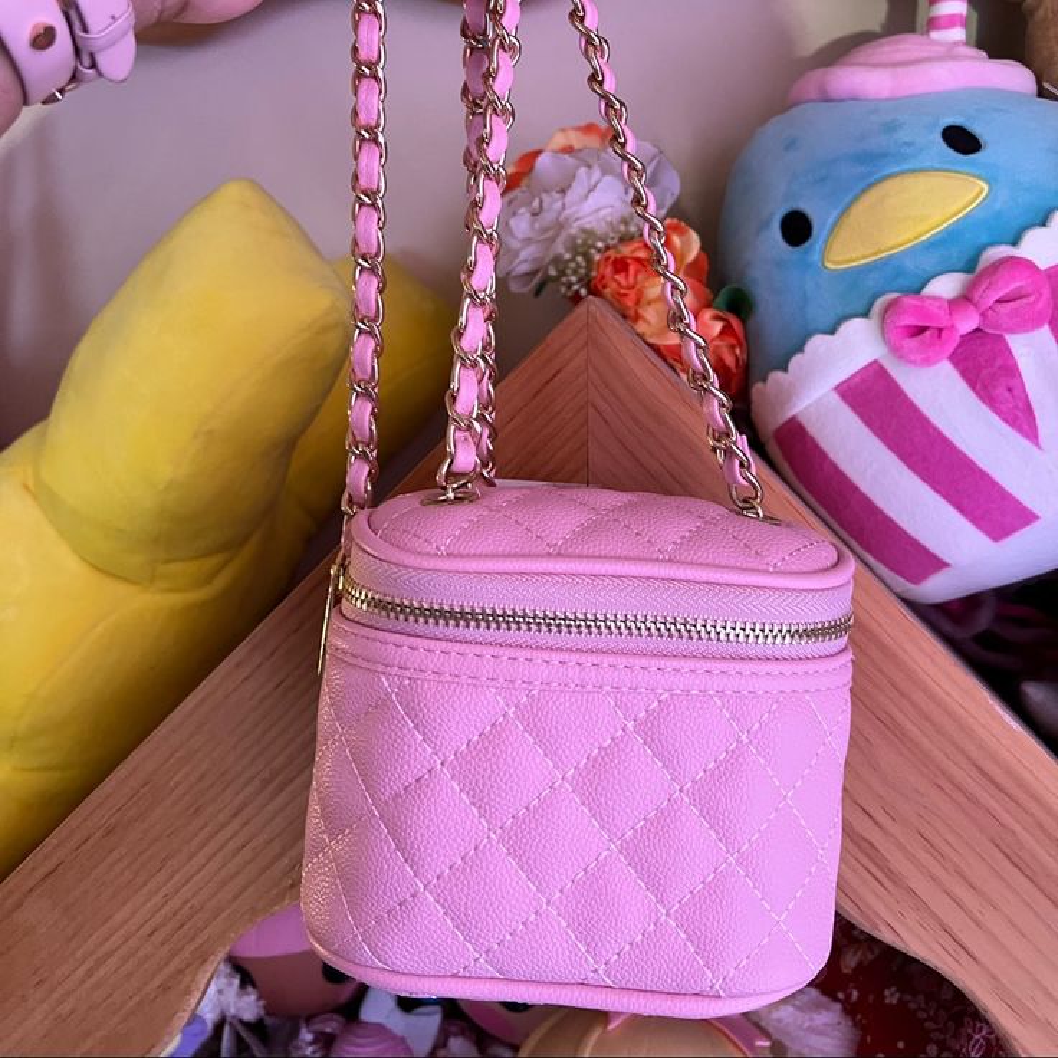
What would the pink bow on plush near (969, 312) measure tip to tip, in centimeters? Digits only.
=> 7.4
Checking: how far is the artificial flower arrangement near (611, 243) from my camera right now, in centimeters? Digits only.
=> 71.6
